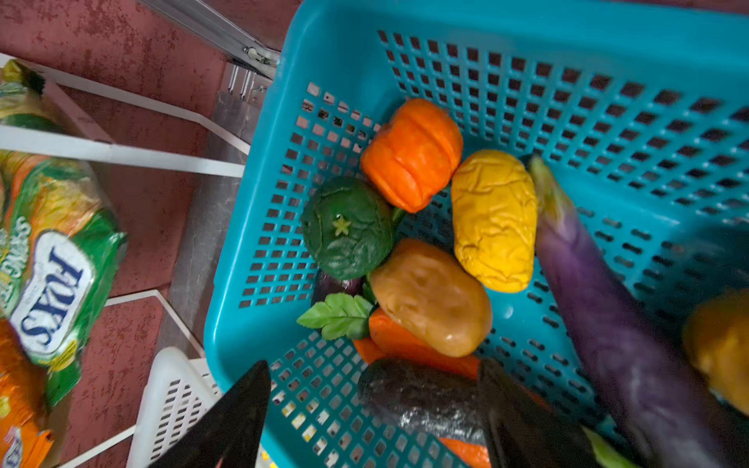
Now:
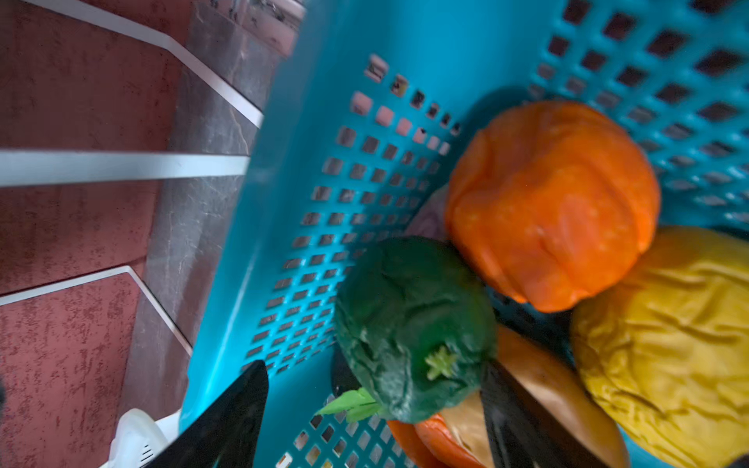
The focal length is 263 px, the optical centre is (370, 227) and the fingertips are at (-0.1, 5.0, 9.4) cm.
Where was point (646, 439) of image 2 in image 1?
[483, 274]
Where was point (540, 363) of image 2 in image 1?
[429, 250]
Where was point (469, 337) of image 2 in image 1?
[358, 212]
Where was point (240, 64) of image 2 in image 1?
[245, 123]
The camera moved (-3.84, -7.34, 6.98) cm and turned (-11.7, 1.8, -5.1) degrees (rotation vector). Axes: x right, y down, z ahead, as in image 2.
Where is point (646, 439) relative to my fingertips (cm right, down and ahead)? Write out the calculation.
Match in image 1: (483, 274)
Lens distortion: small
With the camera's turn undone = (483, 274) rotated by (11.7, -1.8, 5.1) degrees = (469, 229)
Shift in y = 229 − 439 = -210 px
Pixels from centre = 229 − 227 = 2 px
Depth = (focal length × move down − pixels from centre × move ahead) / shift = (263 × (-7.34) − 2 × 6.98) / (-210) = (-1930.42 − 13.96) / (-210) = -1944.38 / (-210) = 9.3 cm
Right of the camera ≈ 9.8 cm
Down from the camera ≈ 7.0 cm
From the fingertips = (right, down, depth) − fingertips = (9.8, 7.0, 9.3) − (-0.1, 5.0, 9.4) = (9.9, 2.0, -0.1) cm
Between the fingers? no
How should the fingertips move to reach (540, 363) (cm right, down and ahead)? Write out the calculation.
Match in image 1: (429, 250)
Lens distortion: small
With the camera's turn undone = (429, 250) rotated by (11.7, -1.8, 5.1) degrees = (421, 201)
Shift in y = 201 − 363 = -162 px
Pixels from centre = 201 − 227 = -26 px
Depth = (focal length × move down − pixels from centre × move ahead) / shift = (263 × (-7.34) − (-26) × 6.98) / (-162) = (-1930.42 − (-181.48)) / (-162) = -1748.94 / (-162) = 10.8 cm
Right of the camera ≈ 7.0 cm
Down from the camera ≈ 5.3 cm
From the fingertips = (right, down, depth) − fingertips = (7.0, 5.3, 10.8) − (-0.1, 5.0, 9.4) = (7.1, 0.3, 1.4) cm
Between the fingers? no
